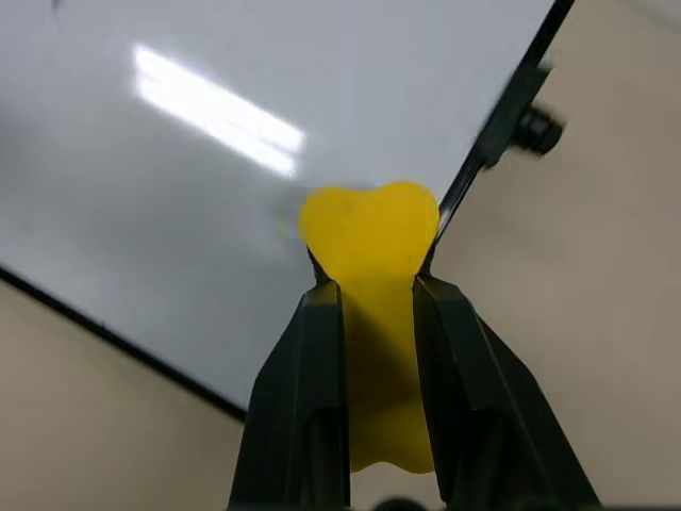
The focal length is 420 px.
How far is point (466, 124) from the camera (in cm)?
13.1
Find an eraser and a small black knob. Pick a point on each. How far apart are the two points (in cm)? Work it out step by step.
Eraser: pixel (368, 236), depth ≈ 9.8 cm
Small black knob: pixel (535, 130), depth ≈ 12.2 cm
Gap in the image plane ≈ 6.0 cm
Depth gap = 12.2 - 9.8 = 2.4 cm
Distance = sqrt(gap in the image plane^2 + depth gap^2) = sqrt(6.0^2 + 2.4^2) = 6.5 cm
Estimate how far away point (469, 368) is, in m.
0.066
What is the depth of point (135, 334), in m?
0.130
